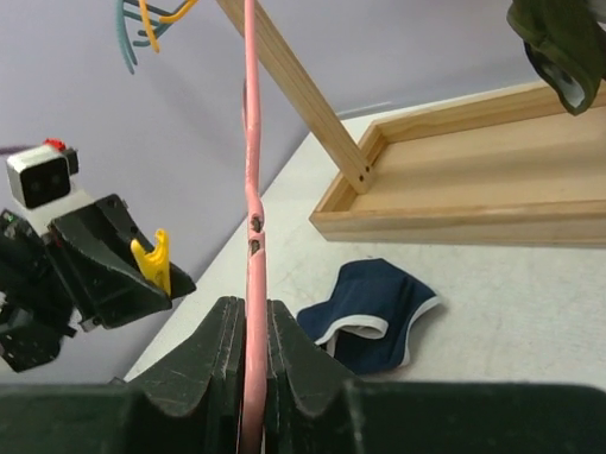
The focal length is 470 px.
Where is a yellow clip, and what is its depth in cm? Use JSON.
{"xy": [152, 263], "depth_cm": 33.8}
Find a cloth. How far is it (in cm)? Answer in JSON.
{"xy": [548, 13], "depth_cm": 33.2}
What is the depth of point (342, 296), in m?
0.60
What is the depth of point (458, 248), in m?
0.57
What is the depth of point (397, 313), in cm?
52.7
